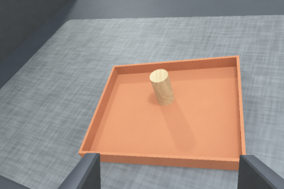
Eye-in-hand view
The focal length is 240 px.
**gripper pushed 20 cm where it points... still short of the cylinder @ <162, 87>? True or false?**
True

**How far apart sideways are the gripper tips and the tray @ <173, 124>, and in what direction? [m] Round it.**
0.03 m to the right

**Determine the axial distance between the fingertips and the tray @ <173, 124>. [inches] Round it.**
10 in

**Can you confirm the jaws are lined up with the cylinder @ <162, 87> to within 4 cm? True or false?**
True

